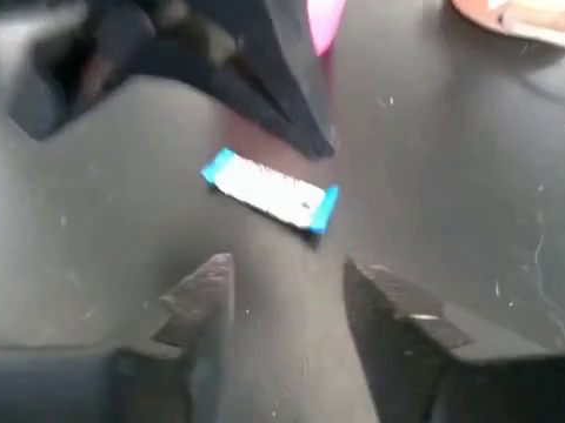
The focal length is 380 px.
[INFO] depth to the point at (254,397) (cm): 20
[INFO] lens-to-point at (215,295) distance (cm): 8
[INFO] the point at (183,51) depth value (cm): 12
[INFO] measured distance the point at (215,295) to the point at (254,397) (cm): 15
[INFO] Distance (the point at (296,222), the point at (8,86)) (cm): 18
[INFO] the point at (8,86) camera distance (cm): 14
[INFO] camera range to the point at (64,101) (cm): 14
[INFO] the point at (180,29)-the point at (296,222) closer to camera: point at (180,29)
